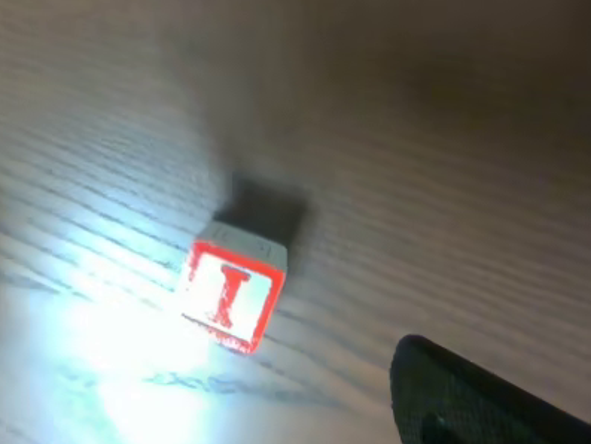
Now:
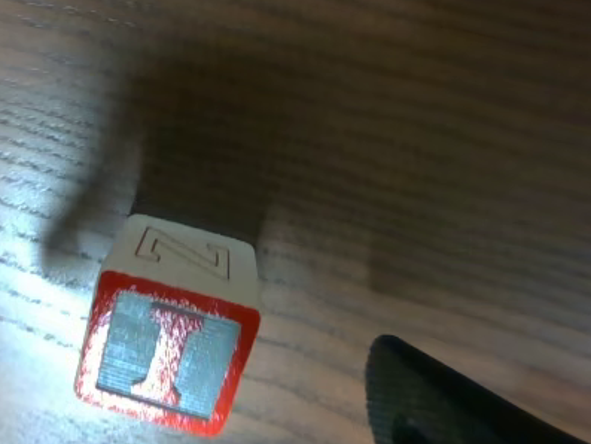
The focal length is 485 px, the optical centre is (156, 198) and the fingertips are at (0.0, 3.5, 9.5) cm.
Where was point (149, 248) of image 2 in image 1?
[221, 235]
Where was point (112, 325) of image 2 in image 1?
[198, 276]
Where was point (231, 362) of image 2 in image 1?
[264, 304]
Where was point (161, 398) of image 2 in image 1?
[221, 325]
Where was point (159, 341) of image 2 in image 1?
[224, 288]
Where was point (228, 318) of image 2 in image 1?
[264, 275]
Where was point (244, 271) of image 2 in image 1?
[278, 254]
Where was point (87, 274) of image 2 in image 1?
[179, 259]
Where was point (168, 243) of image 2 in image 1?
[233, 235]
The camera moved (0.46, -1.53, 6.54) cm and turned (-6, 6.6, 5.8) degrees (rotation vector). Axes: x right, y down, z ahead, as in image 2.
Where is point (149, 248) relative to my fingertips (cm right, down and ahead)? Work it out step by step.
In image 1: (221, 235)
Lens distortion: small
Corrected for the turn = (221, 235) rotated by (6, -6.6, -5.8) degrees = (166, 180)
Disparity in y = 180 - 248 = -68 px
Pixels from centre = 180 - 198 = -18 px
Depth = (focal length * move down - pixels from centre * move ahead) / disparity = (485 * (-1.53) - (-18) * 6.54) / (-68) = (-742.05 - (-117.72)) / (-68) = -624.33 / (-68) = 9.2 cm
Right of the camera = (x - centre x) * depth / focal length = (149 - 156) * 9.2 / 485 = -0.1 cm
Down from the camera = (y - centre y) * depth / focal length = (248 - 198) * 9.2 / 485 = 0.9 cm
From the fingertips = (right, down, depth) - fingertips = (-0.1, 0.9, 9.2) - (0.0, 3.5, 9.5) = (-0.1, -2.6, -0.3) cm
Between the fingers? no
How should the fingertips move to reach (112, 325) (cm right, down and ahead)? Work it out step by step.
In image 1: (198, 276)
Lens distortion: small
Corrected for the turn = (198, 276) rotated by (6, -6.6, -5.8) degrees = (147, 223)
Disparity in y = 223 - 325 = -102 px
Pixels from centre = 223 - 198 = 25 px
Depth = (focal length * move down - pixels from centre * move ahead) / disparity = (485 * (-1.53) - 25 * 6.54) / (-102) = (-742.05 - 163.5) / (-102) = -905.55 / (-102) = 8.9 cm
Right of the camera = (x - centre x) * depth / focal length = (112 - 156) * 8.9 / 485 = -0.8 cm
Down from the camera = (y - centre y) * depth / focal length = (325 - 198) * 8.9 / 485 = 2.3 cm
From the fingertips = (right, down, depth) - fingertips = (-0.8, 2.3, 8.9) - (0.0, 3.5, 9.5) = (-0.8, -1.2, -0.6) cm
Between the fingers? maybe
